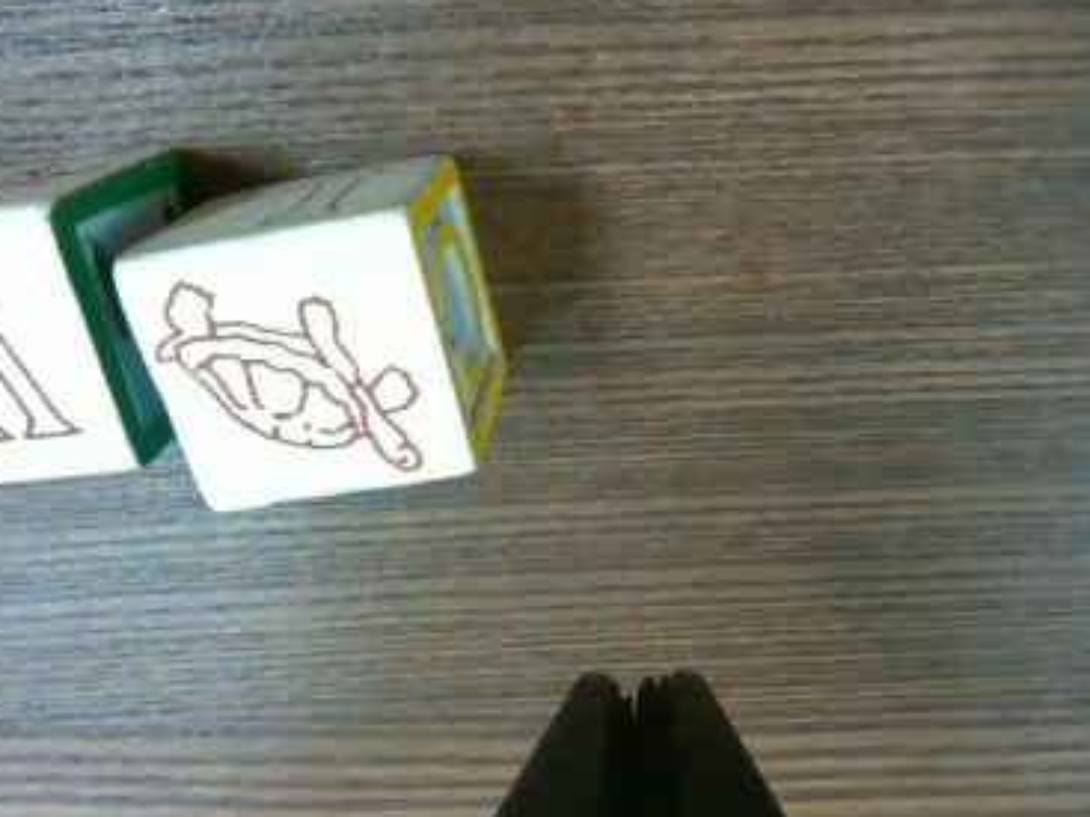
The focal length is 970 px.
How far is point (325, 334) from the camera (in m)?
0.095
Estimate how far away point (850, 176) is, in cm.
11.9
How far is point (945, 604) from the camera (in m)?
0.147
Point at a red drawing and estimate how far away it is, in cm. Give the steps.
Location: (277, 375)
Edge pixels: (163, 339), (415, 396)
Size in pixels = sqrt((415 - 163)^2 + (396 - 339)^2) = 258 px
Actual size: about 2.5 cm
Distance from the camera = focal length * actual size / size in pixels = 970 * 2.5 / 258 = 9.4 cm
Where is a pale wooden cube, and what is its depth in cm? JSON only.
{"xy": [304, 295], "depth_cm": 9.4}
